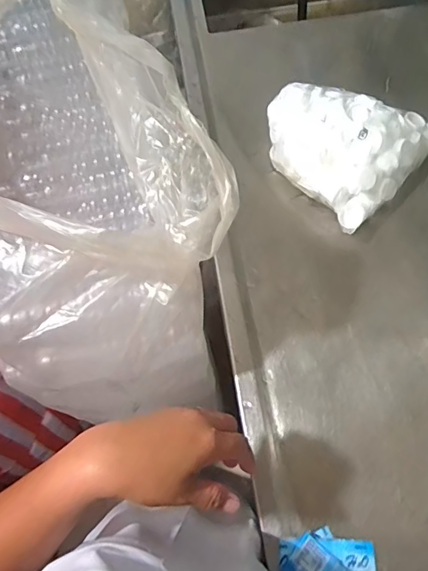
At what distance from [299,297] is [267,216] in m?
0.13

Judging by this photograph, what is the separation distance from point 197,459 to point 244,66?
0.71 meters

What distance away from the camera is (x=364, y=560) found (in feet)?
1.62

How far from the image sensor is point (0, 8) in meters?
0.65

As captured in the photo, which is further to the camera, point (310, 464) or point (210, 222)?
point (310, 464)

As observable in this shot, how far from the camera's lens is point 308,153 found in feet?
2.08

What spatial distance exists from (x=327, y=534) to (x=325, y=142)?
1.576 ft

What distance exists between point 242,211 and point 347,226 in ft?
0.50

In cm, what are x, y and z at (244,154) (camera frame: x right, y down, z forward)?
(4.8, -20.4, 70.7)

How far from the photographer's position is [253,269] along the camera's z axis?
2.108 feet

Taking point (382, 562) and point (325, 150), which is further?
point (325, 150)

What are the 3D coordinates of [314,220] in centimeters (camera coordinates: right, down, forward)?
(14.9, -9.7, 67.4)

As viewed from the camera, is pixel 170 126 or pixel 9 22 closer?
pixel 170 126

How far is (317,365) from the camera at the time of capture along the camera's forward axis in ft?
1.91

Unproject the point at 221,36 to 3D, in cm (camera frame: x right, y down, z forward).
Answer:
(1.4, -45.7, 81.7)

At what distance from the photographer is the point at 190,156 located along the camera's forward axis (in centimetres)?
50.8

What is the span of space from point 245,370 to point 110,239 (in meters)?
0.26

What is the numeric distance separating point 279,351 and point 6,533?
34.2 centimetres

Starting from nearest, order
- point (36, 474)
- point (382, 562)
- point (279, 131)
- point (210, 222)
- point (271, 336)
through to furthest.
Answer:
1. point (36, 474)
2. point (210, 222)
3. point (382, 562)
4. point (271, 336)
5. point (279, 131)

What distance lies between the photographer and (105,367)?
51.8 centimetres

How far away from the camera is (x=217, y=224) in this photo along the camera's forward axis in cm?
44.0

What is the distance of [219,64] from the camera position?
2.649 feet

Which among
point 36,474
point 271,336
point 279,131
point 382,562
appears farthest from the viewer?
point 279,131
